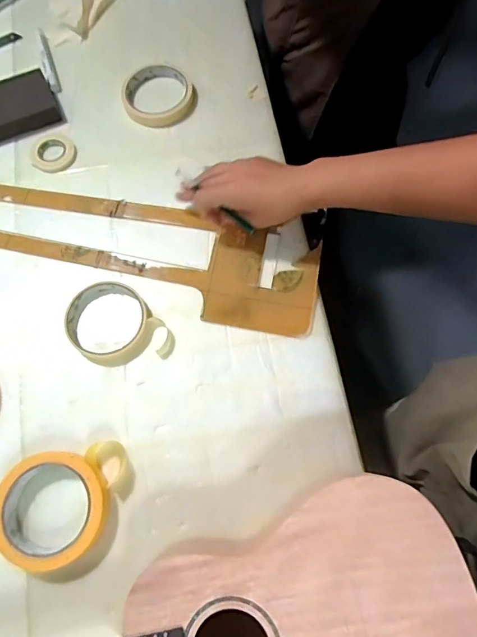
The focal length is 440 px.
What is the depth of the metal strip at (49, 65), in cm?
58.6
